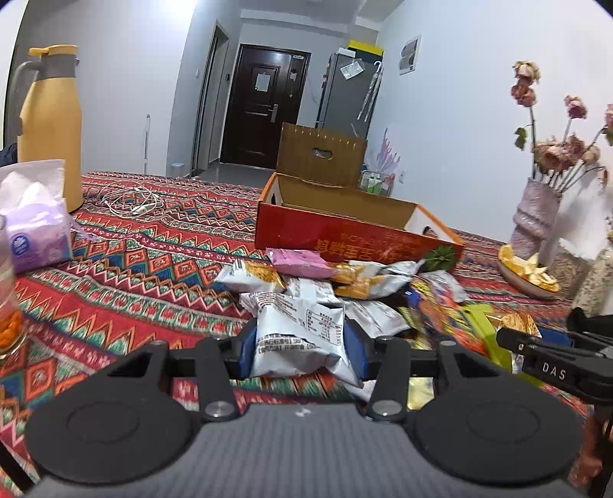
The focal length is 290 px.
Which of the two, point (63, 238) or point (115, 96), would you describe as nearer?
point (63, 238)

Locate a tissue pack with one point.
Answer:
[35,222]

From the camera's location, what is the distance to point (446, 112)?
1357mm

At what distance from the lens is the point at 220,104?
3865mm

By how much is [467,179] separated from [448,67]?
2.607ft

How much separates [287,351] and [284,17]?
4.93 m

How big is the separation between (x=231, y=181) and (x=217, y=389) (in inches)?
149.24

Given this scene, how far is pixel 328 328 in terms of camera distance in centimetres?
14.3

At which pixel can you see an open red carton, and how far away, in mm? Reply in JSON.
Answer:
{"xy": [345, 230], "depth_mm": 392}

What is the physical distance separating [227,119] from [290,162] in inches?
148.80

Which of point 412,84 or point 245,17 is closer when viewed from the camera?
point 412,84

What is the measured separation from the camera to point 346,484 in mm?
37

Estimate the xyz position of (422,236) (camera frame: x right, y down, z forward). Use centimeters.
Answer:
(17.3, -2.7, 39.8)

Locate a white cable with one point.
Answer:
[130,199]

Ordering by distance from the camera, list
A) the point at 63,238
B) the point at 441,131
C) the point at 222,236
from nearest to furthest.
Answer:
the point at 63,238
the point at 222,236
the point at 441,131

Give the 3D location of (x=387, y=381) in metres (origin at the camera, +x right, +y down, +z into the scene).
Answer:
(0.023, 0.036, 0.073)

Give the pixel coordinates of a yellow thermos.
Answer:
(50,130)

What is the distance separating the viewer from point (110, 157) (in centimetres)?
235.4

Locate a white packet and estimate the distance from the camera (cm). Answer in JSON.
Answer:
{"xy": [299, 333], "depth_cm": 13.2}

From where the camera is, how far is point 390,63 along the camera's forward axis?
7.554 ft

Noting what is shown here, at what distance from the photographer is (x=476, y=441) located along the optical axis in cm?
4.1

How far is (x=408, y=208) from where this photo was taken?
611 mm
